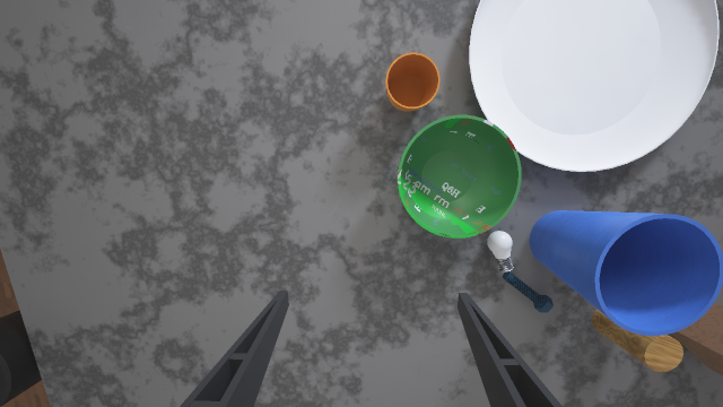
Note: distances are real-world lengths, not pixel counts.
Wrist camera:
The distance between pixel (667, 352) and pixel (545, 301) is 0.093 metres.
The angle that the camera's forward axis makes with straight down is 7°.
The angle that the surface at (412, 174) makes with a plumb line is 52°.
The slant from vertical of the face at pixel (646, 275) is 7°.
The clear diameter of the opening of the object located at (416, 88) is 0.042 metres.
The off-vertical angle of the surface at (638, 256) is 7°.
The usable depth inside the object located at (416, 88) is 0.037 metres.
